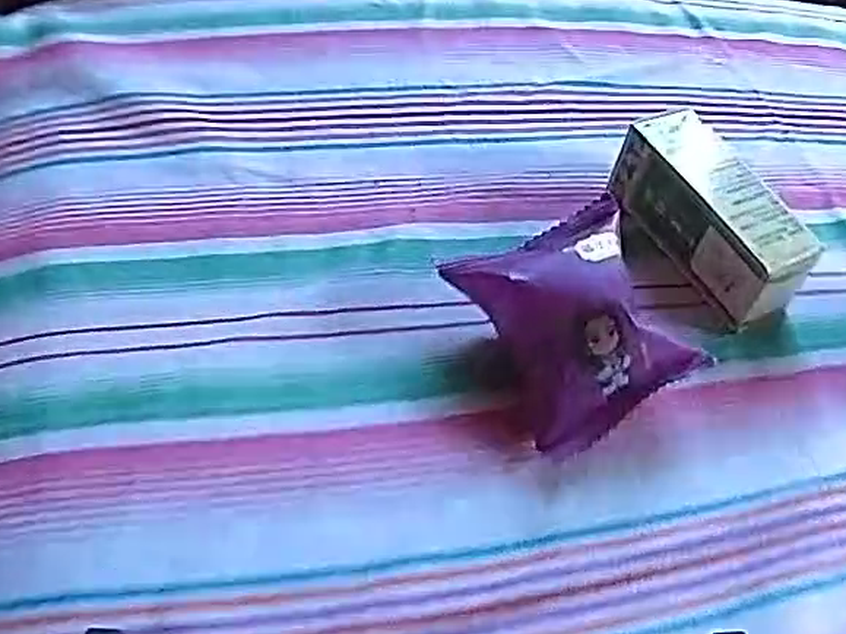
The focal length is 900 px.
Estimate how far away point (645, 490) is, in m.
0.237
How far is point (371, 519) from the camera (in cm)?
22.0
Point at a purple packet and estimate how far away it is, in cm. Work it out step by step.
Location: (563, 304)
Edge pixels: (531, 240), (628, 411)
Apparent size = √((628 - 531)² + (411 - 240)²) = 197 px
Real size ≈ 5.4 cm
Depth = focal length × real size / apparent size = 900 × 5.4 / 197 = 24.7 cm
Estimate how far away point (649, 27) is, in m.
0.373
